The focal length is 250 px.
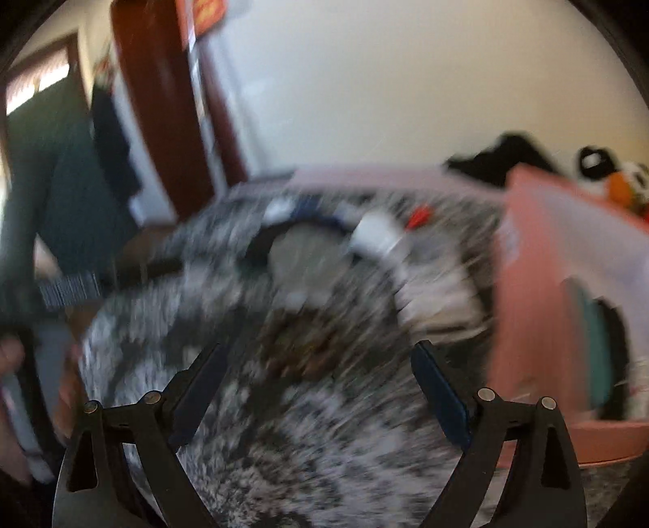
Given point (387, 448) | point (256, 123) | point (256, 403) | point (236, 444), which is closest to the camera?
point (387, 448)

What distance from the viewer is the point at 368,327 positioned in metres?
0.272

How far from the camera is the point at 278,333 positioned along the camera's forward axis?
28.8 centimetres

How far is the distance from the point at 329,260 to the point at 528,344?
26.9cm

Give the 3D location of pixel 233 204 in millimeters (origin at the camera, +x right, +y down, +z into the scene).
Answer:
(-227, -190, 620)

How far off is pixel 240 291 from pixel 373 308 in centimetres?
19.3

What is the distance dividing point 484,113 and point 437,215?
0.384 m

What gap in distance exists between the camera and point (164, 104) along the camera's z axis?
3.342 feet

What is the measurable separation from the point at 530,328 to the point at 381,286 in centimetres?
19.1

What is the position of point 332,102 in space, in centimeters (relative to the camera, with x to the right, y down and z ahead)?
(4.4, -53.7, 64.1)

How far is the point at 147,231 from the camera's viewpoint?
2026mm

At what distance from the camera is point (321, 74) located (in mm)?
583

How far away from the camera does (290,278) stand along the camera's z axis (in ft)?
1.104

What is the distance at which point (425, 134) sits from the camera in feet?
1.877

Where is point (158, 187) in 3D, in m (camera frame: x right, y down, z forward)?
(-1.229, -0.683, 1.549)

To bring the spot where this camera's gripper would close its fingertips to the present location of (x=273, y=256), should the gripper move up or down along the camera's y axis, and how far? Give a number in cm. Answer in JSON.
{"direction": "up", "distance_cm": 6.4}

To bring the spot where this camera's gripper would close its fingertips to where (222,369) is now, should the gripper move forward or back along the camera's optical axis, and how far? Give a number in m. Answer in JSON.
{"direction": "back", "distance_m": 0.025}

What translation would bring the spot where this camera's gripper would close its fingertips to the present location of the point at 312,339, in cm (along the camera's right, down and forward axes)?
(-0.8, 3.4, 14.4)

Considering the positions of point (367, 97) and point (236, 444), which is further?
point (367, 97)

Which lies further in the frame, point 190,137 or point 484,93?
point 190,137

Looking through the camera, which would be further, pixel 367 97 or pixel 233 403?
pixel 367 97

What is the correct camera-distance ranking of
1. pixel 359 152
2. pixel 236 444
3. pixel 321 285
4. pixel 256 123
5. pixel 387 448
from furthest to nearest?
pixel 256 123 → pixel 359 152 → pixel 321 285 → pixel 236 444 → pixel 387 448

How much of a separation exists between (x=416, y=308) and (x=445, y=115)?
581mm

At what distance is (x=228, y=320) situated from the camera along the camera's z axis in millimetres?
318

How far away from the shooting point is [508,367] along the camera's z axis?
164 millimetres

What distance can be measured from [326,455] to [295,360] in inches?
4.25

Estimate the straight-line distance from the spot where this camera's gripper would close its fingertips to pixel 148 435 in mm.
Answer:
95
